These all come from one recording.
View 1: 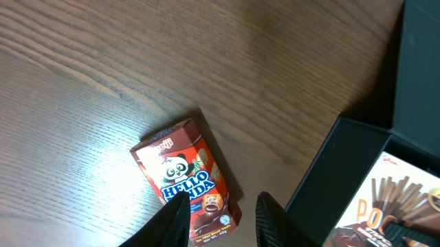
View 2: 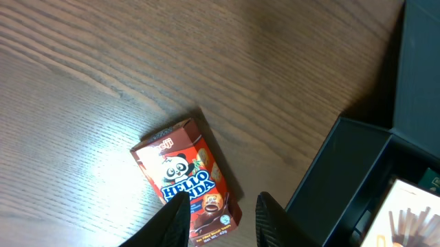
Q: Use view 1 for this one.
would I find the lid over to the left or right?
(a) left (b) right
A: b
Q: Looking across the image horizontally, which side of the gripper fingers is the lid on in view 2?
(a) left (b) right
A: b
